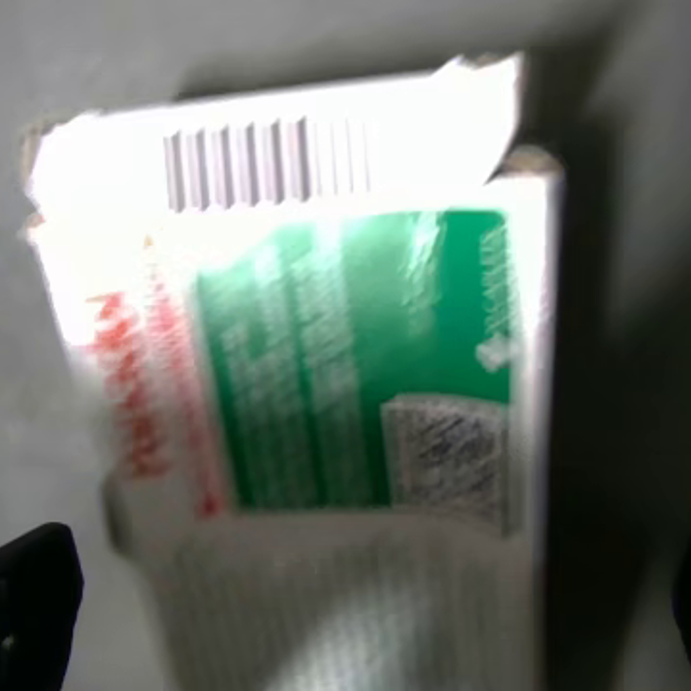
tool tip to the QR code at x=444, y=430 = 4.0 cm.
